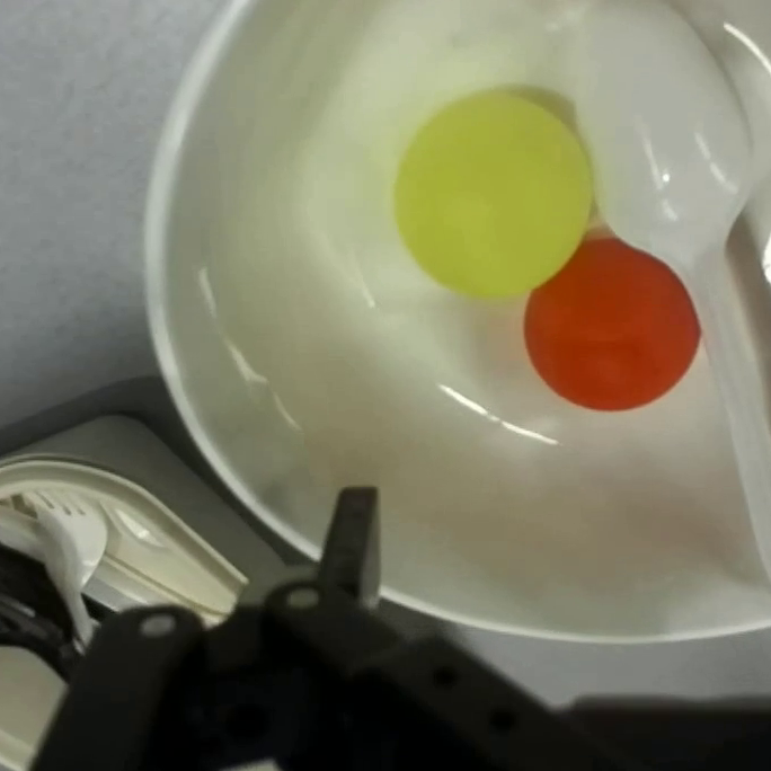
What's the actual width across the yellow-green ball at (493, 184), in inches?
1.6 in wide.

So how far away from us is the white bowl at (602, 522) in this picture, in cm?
The camera is 23.8 cm from the white bowl at (602, 522).

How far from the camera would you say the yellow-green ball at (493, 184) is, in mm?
Looks like 174 mm.

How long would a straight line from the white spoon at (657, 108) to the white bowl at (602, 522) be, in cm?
Roughly 11.7 cm.

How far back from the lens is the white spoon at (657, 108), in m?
Looks like 0.168 m.

